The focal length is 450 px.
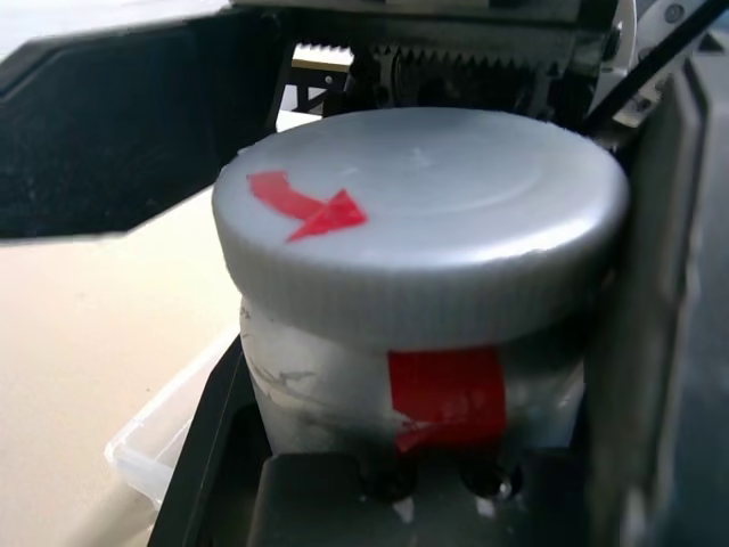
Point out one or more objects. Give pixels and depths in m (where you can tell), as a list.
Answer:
- box [161,438]
- cap [422,215]: 0.058 m
- bottle [341,399]: 0.064 m

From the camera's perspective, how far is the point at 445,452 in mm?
61

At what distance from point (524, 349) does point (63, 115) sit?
0.299 ft

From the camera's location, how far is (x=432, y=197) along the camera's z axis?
6.1cm

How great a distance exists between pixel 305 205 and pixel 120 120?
5.7cm

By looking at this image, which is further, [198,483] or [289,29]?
[289,29]

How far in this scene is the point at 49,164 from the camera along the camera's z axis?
3.31 inches

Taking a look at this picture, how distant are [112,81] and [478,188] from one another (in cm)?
7.6

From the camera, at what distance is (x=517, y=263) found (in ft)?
0.167

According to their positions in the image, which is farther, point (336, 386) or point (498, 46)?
point (498, 46)

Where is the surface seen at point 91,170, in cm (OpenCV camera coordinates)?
(-5.7, -2.1, 9.0)

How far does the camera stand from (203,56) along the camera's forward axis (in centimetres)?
10.1

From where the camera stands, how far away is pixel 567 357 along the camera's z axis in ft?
0.217

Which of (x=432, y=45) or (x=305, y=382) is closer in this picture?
(x=305, y=382)

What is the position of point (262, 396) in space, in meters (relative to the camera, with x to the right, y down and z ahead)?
(-0.018, 0.020, 0.074)

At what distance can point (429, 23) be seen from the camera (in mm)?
100

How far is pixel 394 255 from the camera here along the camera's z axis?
0.171ft
